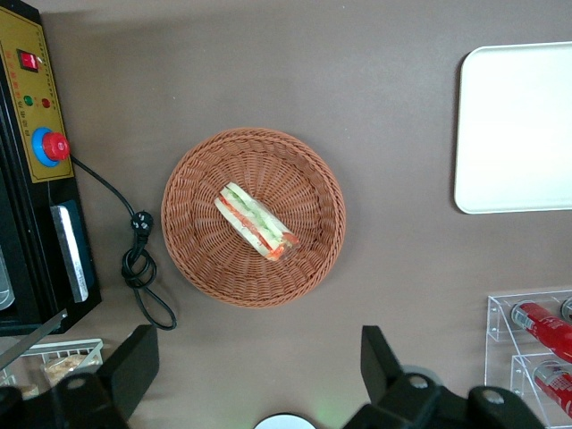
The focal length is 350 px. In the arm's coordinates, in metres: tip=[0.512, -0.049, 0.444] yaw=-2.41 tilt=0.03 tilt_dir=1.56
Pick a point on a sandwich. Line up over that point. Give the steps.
Sandwich: at (256, 222)
Spot straight below the gripper: (284, 202)
Gap right in the picture ≈ -0.040 m
Gap up in the picture ≈ -0.016 m
Picture right, in the arm's axes = (cos(yaw), sin(yaw)) = (cos(-2.41), sin(-2.41)) = (-0.744, -0.668)
Picture up, in the arm's axes = (-sin(yaw), cos(yaw)) = (0.668, -0.744)
Move = gap right × picture right + gap up × picture up = -0.040 × (-0.744, -0.668) + (-0.016) × (0.668, -0.744) = (0.019, 0.039) m
New position = tip + move = (0.512, -0.049) + (0.019, 0.039) = (0.531, -0.010) m
Length of the move = √(0.019² + 0.039²) = 0.043 m
Lined up before moving (within 0.02 m)? 0.043 ≥ 0.02, so no
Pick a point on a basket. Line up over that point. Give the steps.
Basket: at (197, 260)
Spot straight below the gripper: (284, 202)
Gap right in the picture ≈ -0.150 m
Gap up in the picture ≈ -0.095 m
Picture right, in the arm's axes = (cos(yaw), sin(yaw)) = (cos(-2.41), sin(-2.41)) = (-0.744, -0.668)
Picture up, in the arm's axes = (-sin(yaw), cos(yaw)) = (0.668, -0.744)
Move = gap right × picture right + gap up × picture up = -0.150 × (-0.744, -0.668) + (-0.095) × (0.668, -0.744) = (0.048, 0.171) m
New position = tip + move = (0.512, -0.049) + (0.048, 0.171) = (0.560, 0.122) m
Length of the move = √(0.048² + 0.171²) = 0.178 m
Lined up before moving (within 0.02 m)? 0.178 ≥ 0.02, so no
